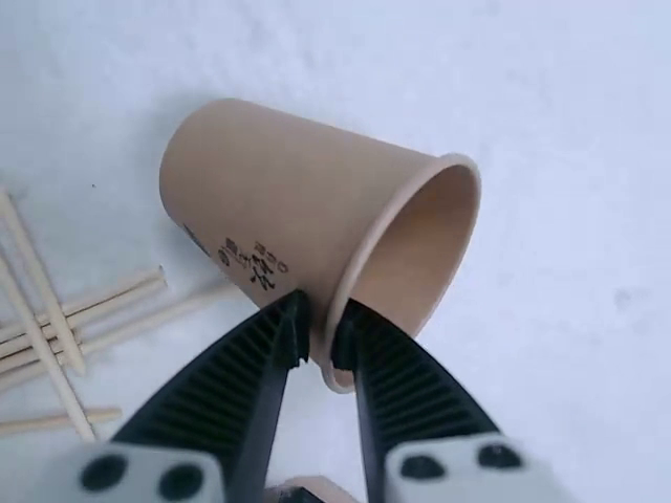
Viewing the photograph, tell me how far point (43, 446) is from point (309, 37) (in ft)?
0.698

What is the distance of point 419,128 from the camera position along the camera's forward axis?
184 millimetres

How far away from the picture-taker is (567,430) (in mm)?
225

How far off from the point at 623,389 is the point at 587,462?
41 millimetres

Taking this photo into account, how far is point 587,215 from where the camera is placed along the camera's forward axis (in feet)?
0.640

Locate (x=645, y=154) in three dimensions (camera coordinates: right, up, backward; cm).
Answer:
(11.9, 3.9, -19.0)

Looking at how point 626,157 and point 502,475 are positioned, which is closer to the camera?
point 502,475

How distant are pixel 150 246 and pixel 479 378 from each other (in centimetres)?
15.5

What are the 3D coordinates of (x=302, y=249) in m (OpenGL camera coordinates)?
(-0.012, 0.001, -0.125)

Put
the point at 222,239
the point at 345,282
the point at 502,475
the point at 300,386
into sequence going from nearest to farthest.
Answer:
the point at 502,475 → the point at 345,282 → the point at 222,239 → the point at 300,386

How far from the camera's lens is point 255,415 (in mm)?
93

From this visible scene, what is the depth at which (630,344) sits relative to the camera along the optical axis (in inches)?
8.50

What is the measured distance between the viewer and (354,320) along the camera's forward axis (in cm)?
12.1

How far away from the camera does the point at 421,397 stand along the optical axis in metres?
0.096

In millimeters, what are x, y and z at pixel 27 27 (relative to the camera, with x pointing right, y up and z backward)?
(-119, 84, -175)

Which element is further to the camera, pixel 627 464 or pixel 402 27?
pixel 627 464

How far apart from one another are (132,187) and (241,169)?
0.232 feet

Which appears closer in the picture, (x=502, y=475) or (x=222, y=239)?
(x=502, y=475)

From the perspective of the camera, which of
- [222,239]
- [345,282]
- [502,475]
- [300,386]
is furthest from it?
[300,386]

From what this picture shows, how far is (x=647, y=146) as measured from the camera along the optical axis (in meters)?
0.189

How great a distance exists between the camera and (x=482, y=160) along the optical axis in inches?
7.37

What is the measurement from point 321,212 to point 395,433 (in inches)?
2.33

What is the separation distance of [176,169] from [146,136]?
0.034 metres
